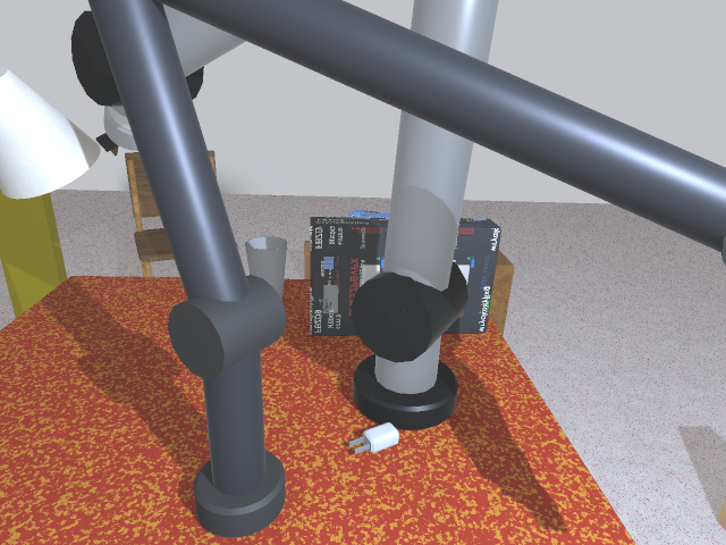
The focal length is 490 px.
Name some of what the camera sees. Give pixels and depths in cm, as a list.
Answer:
- cup (268, 260): 84.9 cm
- charger (377, 438): 54.6 cm

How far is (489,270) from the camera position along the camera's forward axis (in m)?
0.780

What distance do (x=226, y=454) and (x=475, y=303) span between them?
493 mm

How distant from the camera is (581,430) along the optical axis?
6.173ft

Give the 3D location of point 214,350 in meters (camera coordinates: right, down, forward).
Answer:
(-0.112, 0.059, 0.369)

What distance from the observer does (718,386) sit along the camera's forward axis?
7.218ft

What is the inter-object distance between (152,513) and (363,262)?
0.428 meters

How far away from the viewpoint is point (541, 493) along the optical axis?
0.508 m

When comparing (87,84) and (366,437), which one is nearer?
(366,437)

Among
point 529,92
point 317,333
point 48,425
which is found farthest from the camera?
point 317,333

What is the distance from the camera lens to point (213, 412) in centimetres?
41.5

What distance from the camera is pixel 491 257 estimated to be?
77.1cm

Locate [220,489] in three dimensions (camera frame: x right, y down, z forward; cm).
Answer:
(-13.1, 20.0, 44.8)

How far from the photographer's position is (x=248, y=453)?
0.434 metres

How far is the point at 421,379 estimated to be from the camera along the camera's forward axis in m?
0.596

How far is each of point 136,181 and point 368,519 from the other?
2.329 metres

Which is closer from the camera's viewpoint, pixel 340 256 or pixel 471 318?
pixel 340 256

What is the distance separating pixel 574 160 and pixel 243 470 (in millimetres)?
371
